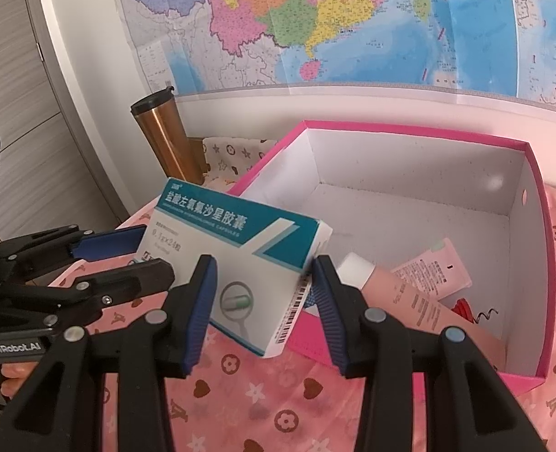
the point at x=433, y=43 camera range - 222 millimetres
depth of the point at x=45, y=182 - 1000 millimetres
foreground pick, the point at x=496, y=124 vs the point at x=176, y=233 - The point at x=176, y=233
